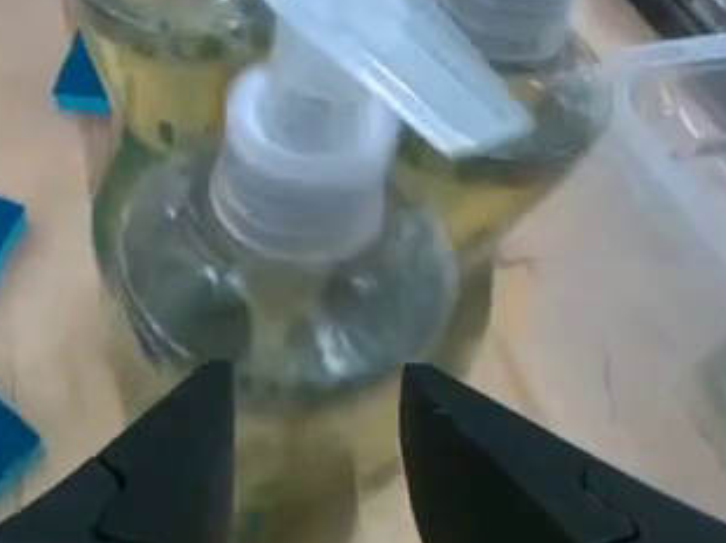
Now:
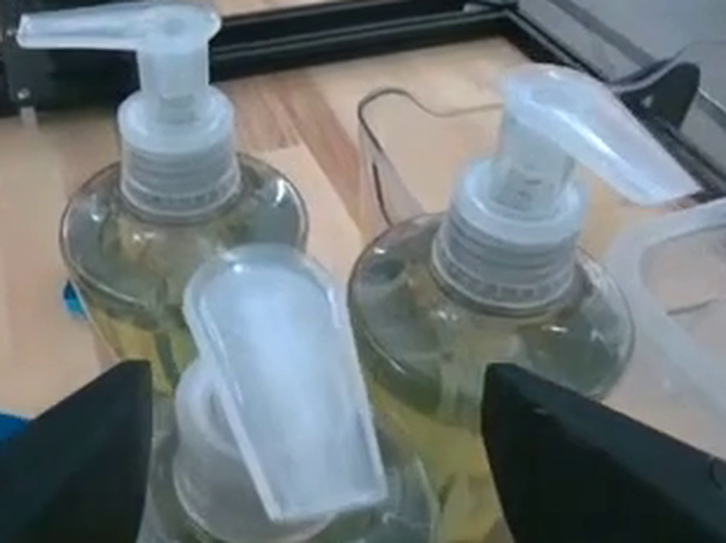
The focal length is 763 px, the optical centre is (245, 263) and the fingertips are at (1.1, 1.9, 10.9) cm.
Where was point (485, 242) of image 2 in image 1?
out of view
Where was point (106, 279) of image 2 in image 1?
[117, 6]
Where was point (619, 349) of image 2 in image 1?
[591, 123]
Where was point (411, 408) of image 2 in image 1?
[413, 167]
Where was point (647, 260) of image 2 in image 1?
[639, 82]
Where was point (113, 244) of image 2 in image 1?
out of view
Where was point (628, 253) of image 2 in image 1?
[622, 67]
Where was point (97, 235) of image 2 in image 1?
out of view
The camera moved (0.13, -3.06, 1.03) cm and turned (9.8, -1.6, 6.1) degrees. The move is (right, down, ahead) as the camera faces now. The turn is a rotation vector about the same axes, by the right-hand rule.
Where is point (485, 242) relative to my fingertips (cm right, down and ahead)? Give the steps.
Same point in image 1: out of view, so can't triangulate
Depth by eye ≈ 15.1 cm
Right of the camera = (x - centre x) · depth / focal length = (485 - 245) · 15.1 / 763 = 4.7 cm
Down from the camera = (y - centre y) · depth / focal length = (242 - 263) · 15.1 / 763 = -0.4 cm
From the fingertips = (right, down, depth) - fingertips = (4.7, -0.4, 15.1) - (1.1, 1.9, 10.9) = (3.6, -2.3, 4.2) cm
Between the fingers? no
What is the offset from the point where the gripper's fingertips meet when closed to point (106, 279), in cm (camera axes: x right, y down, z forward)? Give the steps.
Same point in image 1: (117, 6)
Lens distortion: small
Corrected for the turn = (117, 6) rotated by (-9.8, 1.6, -6.1) degrees = (125, 158)
Disparity in y = 158 - 279 = -121 px
Pixels from centre = 158 - 263 = -105 px
Depth = (focal length · move down - pixels from centre · move ahead) / disparity = (763 · (-3.06) - (-105) · 1.03) / (-121) = (-2334.78 - (-108.15)) / (-121) = -2226.63 / (-121) = 18.4 cm
Right of the camera = (x - centre x) · depth / focal length = (106 - 245) · 18.4 / 763 = -3.4 cm
Down from the camera = (y - centre y) · depth / focal length = (279 - 263) · 18.4 / 763 = 0.4 cm
From the fingertips = (right, down, depth) - fingertips = (-3.4, 0.4, 18.4) - (1.1, 1.9, 10.9) = (-4.5, -1.5, 7.5) cm
Between the fingers? no
